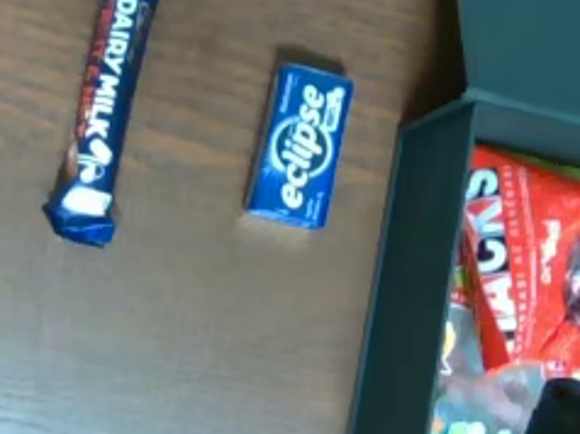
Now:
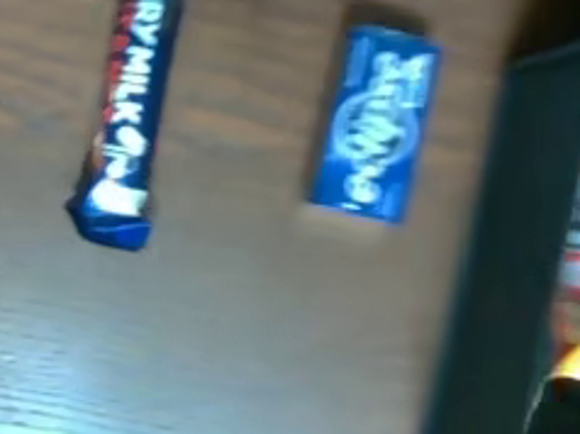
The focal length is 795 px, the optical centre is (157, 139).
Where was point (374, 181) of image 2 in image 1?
[299, 190]
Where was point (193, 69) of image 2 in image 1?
[152, 99]
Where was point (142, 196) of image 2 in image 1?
[108, 199]
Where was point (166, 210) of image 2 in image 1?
[128, 215]
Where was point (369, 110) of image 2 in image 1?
[296, 132]
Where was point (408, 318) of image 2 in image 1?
[332, 312]
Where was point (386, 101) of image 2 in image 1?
[309, 124]
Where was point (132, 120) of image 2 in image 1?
[102, 135]
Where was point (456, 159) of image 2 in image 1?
[366, 178]
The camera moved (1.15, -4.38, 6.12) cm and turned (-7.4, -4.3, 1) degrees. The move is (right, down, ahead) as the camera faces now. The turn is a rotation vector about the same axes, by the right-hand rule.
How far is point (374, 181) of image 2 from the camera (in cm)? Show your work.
Same point in image 1: (299, 190)
Lens distortion: small
Corrected for the turn = (299, 190) rotated by (7.4, 4.3, -1) degrees = (362, 84)
Shift in y = 84 - 181 = -97 px
Pixels from centre = 84 - 139 = -55 px
Depth = (focal length · move down - pixels from centre · move ahead) / shift = (795 · (-4.38) - (-55) · 6.12) / (-97) = (-3482.1 - (-336.6)) / (-97) = -3145.5 / (-97) = 32.4 cm
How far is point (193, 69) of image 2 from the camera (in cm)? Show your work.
Same point in image 1: (152, 99)
Lens distortion: small
Corrected for the turn = (152, 99) rotated by (7.4, 4.3, -1) degrees = (211, -6)
Shift in y = -6 - 69 = -75 px
Pixels from centre = -6 - 139 = -145 px
Depth = (focal length · move down - pixels from centre · move ahead) / shift = (795 · (-4.38) - (-145) · 6.12) / (-75) = (-3482.1 - (-887.4)) / (-75) = -2594.7 / (-75) = 34.6 cm
